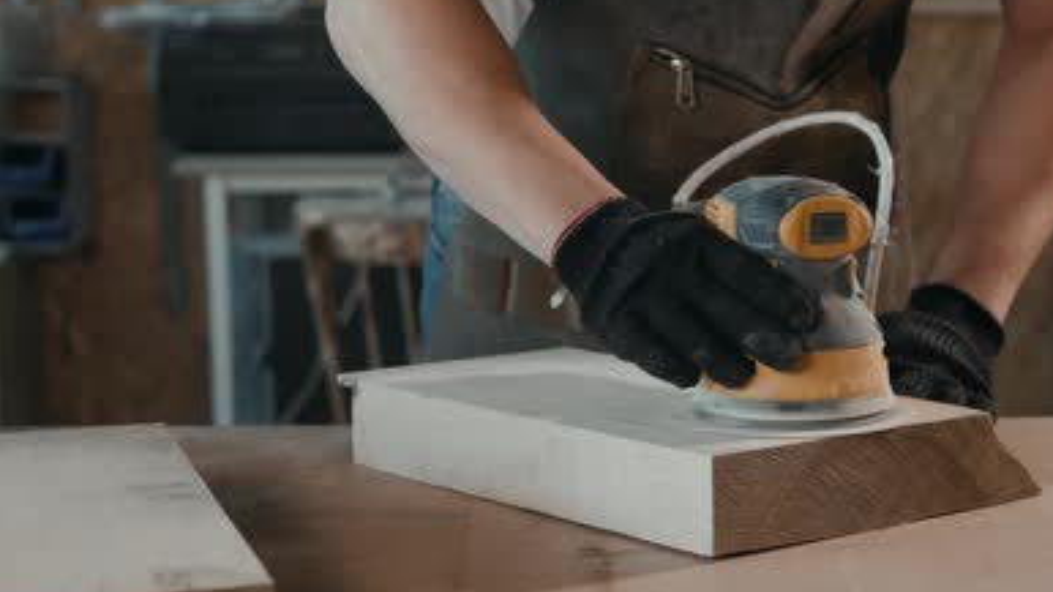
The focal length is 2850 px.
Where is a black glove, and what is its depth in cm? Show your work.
Location: (683, 296)
Edges: (557, 246), (803, 347)
Size in pixels = sqrt((803 - 557)^2 + (347 - 246)^2) = 266 px
Real size ≈ 16.5 cm
Distance from the camera = focal length * real size / size in pixels = 2850 * 16.5 / 266 = 176.8 cm
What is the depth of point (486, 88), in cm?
194.6
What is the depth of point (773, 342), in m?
1.735
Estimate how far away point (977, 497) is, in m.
1.789
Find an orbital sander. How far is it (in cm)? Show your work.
Location: (819, 265)
Edges: (797, 118), (817, 424)
Size in pixels = sqrt((817 - 797)^2 + (424 - 118)^2) = 307 px
Real size ≈ 18.9 cm
Distance from the camera = focal length * real size / size in pixels = 2850 * 18.9 / 307 = 175.5 cm
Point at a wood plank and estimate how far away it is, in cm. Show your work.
Location: (669, 454)
Edges: (353, 421), (1029, 492)
Size in pixels = sqrt((1029 - 353)^2 + (492 - 421)^2) = 680 px
Real size ≈ 42.1 cm
Distance from the camera = focal length * real size / size in pixels = 2850 * 42.1 / 680 = 176.4 cm
